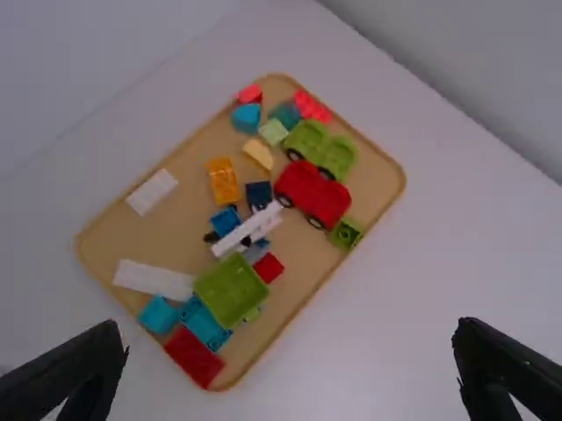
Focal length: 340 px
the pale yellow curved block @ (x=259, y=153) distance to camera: 0.445 meters
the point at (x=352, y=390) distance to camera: 0.394 meters
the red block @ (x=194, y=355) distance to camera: 0.373 meters
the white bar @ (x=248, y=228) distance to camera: 0.402 meters
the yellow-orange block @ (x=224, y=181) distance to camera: 0.437 meters
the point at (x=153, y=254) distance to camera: 0.421 meters
